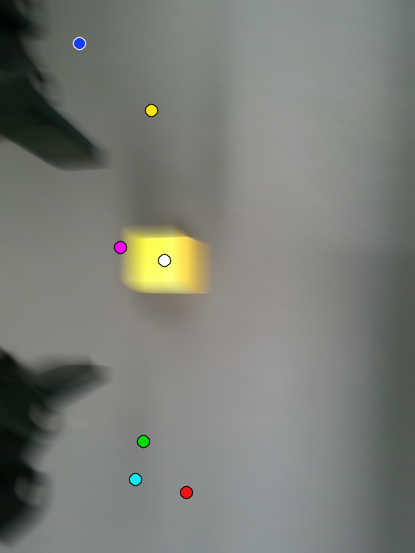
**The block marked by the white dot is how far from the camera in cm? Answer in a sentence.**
The range from the camera to the block marked by the white dot is 28.8 cm.

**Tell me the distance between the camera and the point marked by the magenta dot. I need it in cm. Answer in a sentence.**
Measured from the camera, the point marked by the magenta dot is 35.8 cm away.

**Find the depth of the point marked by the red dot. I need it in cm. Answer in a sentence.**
Along the camera's viewing axis, the point marked by the red dot is 33.8 cm out.

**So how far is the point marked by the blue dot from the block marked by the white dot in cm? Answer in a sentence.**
The Euclidean distance from the point marked by the blue dot to the block marked by the white dot measures 28.3 cm.

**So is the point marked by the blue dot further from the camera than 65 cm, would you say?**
nope

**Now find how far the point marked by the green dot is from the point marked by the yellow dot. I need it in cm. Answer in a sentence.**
Going straight from the point marked by the yellow dot to the point marked by the green dot covers 34.8 cm.

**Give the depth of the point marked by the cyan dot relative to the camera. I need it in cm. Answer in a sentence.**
The point marked by the cyan dot sits 35.2 cm from the camera.

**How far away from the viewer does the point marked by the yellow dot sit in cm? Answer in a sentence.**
The z-distance from the camera to the point marked by the yellow dot is 35.0 cm.

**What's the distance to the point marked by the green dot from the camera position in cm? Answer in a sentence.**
As far as I can tell, the point marked by the green dot is 35.0 cm from the camera.

